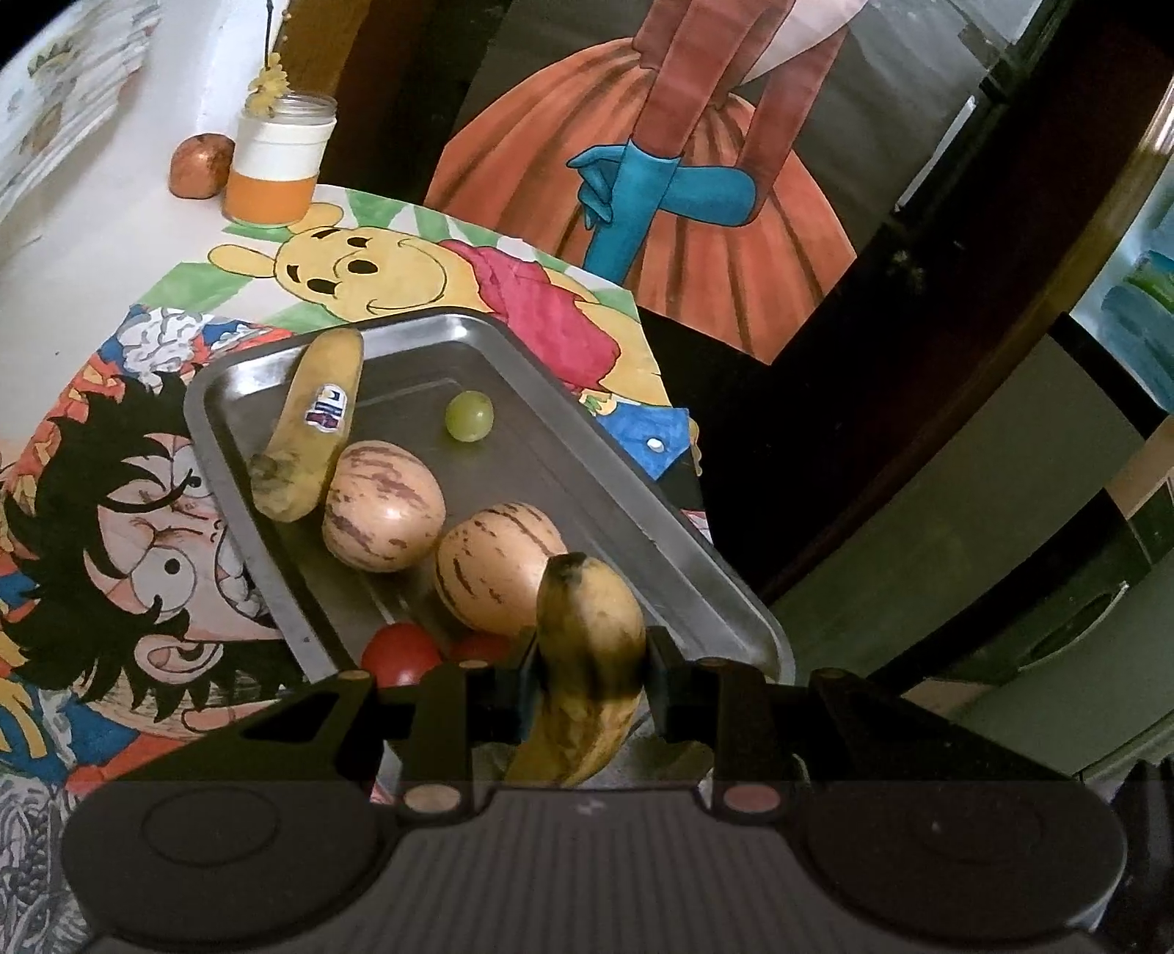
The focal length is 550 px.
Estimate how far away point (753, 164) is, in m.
0.579
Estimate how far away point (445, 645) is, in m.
0.199
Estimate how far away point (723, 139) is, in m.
0.554
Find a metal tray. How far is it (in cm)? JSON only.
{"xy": [544, 455], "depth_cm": 28.8}
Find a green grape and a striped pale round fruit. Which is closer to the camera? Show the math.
Green grape: at (470, 412), depth ≈ 26.0 cm
Striped pale round fruit: at (491, 561), depth ≈ 18.1 cm
Depths: 18.1 < 26.0
Closer: striped pale round fruit
